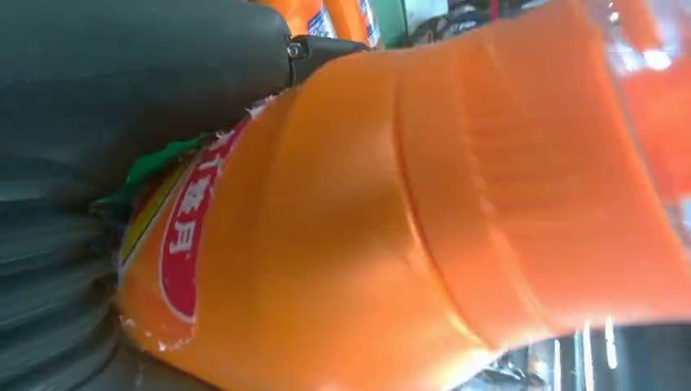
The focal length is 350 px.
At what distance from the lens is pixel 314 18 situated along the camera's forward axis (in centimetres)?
40.7
